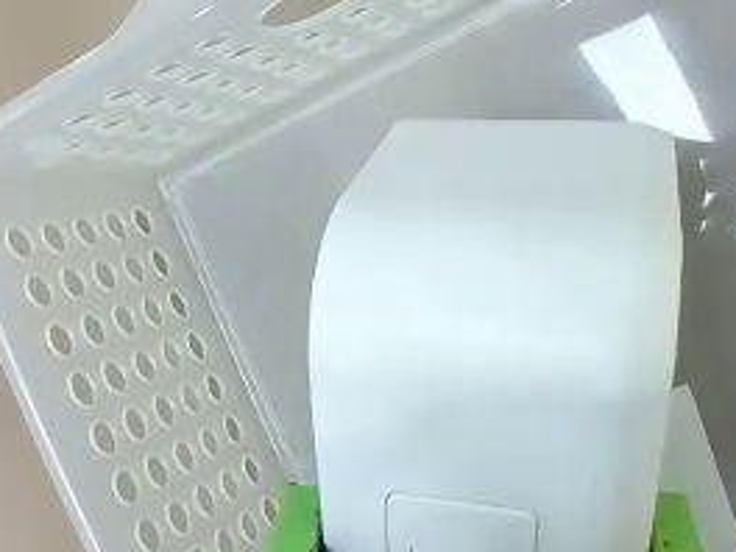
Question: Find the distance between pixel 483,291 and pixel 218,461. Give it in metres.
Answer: around 0.154 m

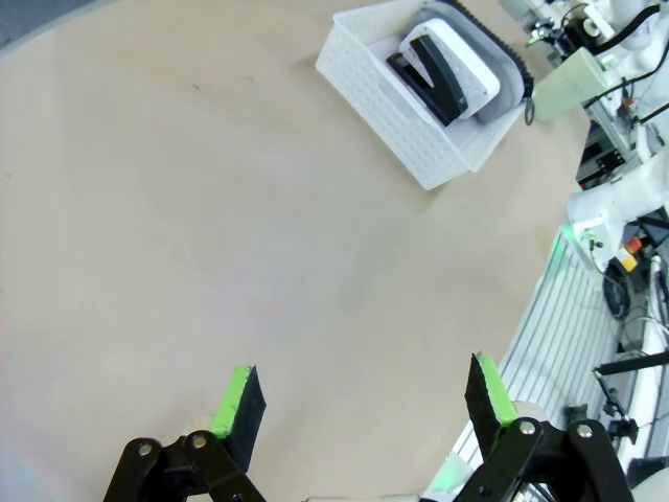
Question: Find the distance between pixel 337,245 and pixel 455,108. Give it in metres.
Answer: around 0.253 m

